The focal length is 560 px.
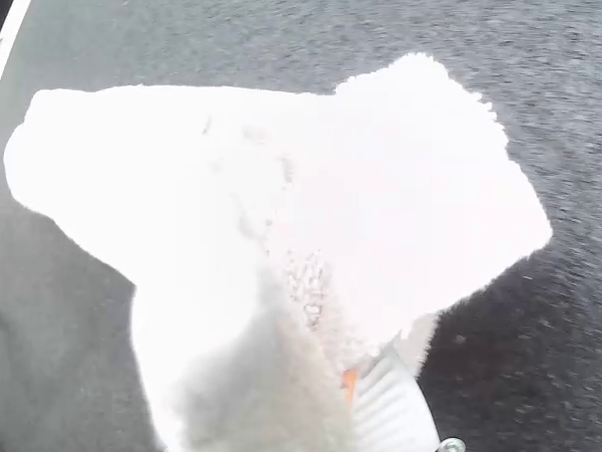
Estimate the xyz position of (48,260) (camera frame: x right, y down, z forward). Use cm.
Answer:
(-18.3, 2.4, 36.3)

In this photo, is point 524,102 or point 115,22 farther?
point 115,22

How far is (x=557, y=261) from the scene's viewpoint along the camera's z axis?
147mm

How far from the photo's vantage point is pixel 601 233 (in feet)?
0.456

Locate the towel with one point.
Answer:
(182,175)

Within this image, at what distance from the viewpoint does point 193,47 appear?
282 millimetres

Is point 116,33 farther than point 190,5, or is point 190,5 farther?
point 116,33

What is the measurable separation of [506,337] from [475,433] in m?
0.032

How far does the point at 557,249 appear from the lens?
5.81 inches

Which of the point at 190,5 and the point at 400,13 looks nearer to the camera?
the point at 400,13

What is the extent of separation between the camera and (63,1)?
46.1 centimetres

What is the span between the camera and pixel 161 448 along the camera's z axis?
25.0 centimetres

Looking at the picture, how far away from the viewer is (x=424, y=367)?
0.169 metres

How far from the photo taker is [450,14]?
0.182 metres

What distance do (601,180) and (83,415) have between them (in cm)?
30.8

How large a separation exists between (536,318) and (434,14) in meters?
0.115

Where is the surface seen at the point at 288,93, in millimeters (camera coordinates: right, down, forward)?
(-5, -56, 229)

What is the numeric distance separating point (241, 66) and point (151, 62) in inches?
3.45
